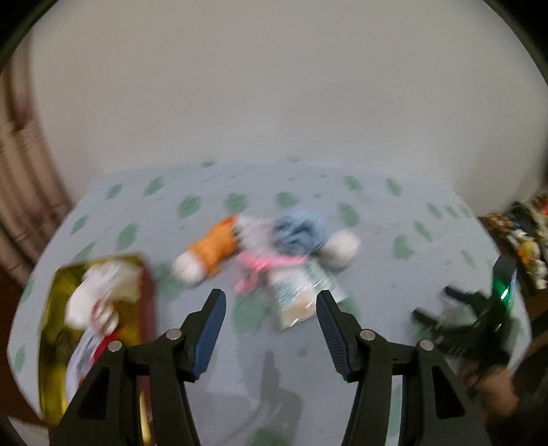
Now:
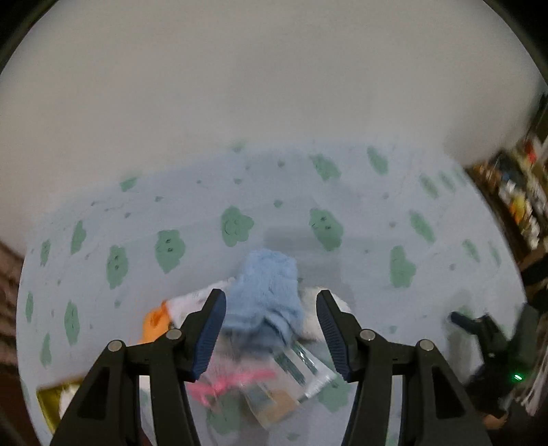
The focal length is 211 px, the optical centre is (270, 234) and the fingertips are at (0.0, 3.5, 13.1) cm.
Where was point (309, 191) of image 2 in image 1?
[340, 193]
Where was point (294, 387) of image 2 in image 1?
[313, 290]
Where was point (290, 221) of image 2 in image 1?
[324, 206]
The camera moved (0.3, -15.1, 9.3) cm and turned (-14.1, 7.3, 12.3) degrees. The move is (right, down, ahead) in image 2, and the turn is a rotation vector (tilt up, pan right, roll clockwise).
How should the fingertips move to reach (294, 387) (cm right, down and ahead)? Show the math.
Match in image 1: (313, 290)
Lens distortion: too large to triangulate
Depth by eye ≈ 17.2 cm
Right of the camera ≈ 2.4 cm
Down from the camera ≈ 15.5 cm
From the fingertips = (right, down, depth) − fingertips = (2.4, 15.5, 17.2) − (0.0, 3.5, 13.1) = (2.4, 12.0, 4.1) cm
Between the fingers? no
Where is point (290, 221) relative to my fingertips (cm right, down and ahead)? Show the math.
Match in image 1: (324, 206)
Lens distortion: small
Without the rotation = (324, 206) rotated by (14.1, -7.3, -12.3) degrees = (286, 143)
Shift in y = 143 − 221 = -78 px
Pixels from centre = 143 − 234 = -91 px
Depth = (focal length × move down − pixels from centre × move ahead) / shift = (211 × (-15.1) − (-91) × 9.3) / (-78) = (-3186.1 − (-846.3)) / (-78) = -2339.8 / (-78) = 30.0 cm
Right of the camera = (x − centre x) × depth / focal length = (290 − 270) × 30.0 / 211 = 2.8 cm
Down from the camera = (y − centre y) × depth / focal length = (221 − 234) × 30.0 / 211 = -1.8 cm
From the fingertips = (right, down, depth) − fingertips = (2.8, -1.8, 30.0) − (0.0, 3.5, 13.1) = (2.8, -5.3, 16.9) cm
Between the fingers? no
